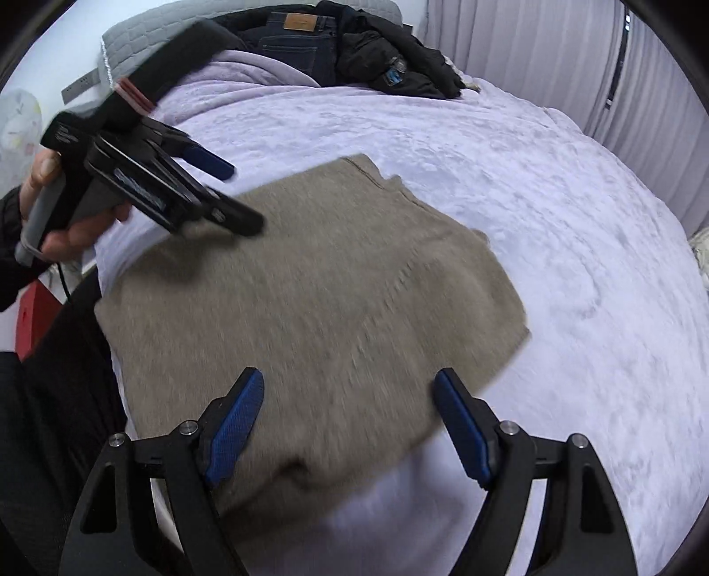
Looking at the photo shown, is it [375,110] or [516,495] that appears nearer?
[516,495]

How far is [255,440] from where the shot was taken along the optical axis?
3.81 inches

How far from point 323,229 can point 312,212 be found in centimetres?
2.2

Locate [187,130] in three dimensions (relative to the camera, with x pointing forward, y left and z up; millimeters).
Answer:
(402, 325, 350)

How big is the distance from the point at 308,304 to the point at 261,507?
0.103 meters

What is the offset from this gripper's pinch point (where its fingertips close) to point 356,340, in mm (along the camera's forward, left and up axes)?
(-3, -3, 19)

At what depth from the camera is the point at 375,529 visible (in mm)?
99

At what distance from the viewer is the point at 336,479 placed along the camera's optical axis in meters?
0.097

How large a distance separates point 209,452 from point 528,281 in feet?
0.858

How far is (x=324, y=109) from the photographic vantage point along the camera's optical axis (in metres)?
0.456

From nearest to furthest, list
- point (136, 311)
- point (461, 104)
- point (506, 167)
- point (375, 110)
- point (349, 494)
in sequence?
point (349, 494) < point (136, 311) < point (506, 167) < point (375, 110) < point (461, 104)

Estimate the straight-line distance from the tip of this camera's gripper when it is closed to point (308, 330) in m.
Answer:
0.030

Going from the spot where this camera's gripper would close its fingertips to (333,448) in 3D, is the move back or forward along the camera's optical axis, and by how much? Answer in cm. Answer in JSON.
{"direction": "back", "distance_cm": 3.2}

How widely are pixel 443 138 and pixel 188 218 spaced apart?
0.427m

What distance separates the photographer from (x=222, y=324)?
13.2 cm

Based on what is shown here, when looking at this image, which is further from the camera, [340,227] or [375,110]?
[375,110]

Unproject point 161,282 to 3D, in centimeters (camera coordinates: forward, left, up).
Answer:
(14.5, 11.9, 1.3)

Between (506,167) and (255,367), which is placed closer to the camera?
(255,367)

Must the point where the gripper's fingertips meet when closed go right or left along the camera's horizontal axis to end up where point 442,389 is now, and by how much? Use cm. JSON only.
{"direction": "right", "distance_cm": 3.7}

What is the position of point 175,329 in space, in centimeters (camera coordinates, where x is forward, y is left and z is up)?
(12.8, 9.5, -1.5)

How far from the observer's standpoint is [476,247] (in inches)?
6.81

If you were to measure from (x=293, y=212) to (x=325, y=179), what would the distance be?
62 millimetres

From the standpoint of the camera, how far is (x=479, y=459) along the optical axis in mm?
62

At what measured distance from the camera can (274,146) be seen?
337mm

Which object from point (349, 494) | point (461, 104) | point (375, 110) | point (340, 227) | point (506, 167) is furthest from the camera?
point (461, 104)

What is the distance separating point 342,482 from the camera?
0.321ft

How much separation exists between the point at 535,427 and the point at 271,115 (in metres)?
0.594
